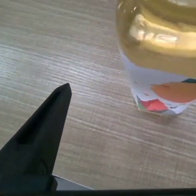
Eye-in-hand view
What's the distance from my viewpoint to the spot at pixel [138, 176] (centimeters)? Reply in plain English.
Roughly 19 cm.

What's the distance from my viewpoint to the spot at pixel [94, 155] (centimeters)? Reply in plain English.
Roughly 20 cm.

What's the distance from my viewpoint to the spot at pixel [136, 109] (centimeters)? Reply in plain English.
Roughly 21 cm.

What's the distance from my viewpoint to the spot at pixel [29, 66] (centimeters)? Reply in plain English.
Roughly 25 cm.

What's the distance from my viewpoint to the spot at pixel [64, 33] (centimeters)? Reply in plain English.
Roughly 25 cm.

